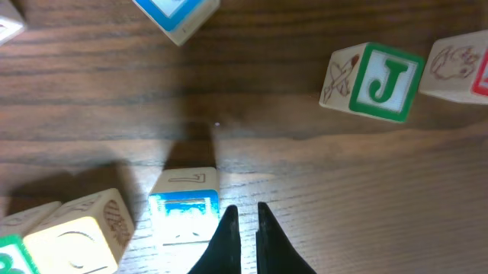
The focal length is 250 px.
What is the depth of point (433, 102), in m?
0.147
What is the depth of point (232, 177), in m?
0.140
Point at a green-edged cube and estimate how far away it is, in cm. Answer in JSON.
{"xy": [374, 75], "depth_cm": 10.7}
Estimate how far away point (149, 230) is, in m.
0.140
